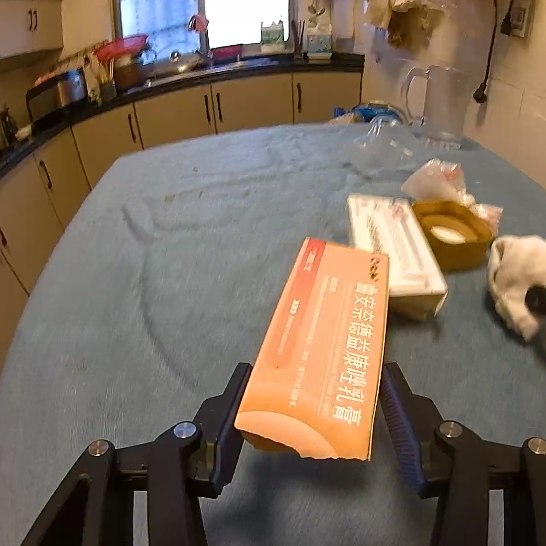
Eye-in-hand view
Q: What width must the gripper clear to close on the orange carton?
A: 4.4 cm.
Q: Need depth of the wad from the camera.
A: 16.5 cm.
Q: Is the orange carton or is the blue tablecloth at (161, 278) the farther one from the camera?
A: The blue tablecloth.
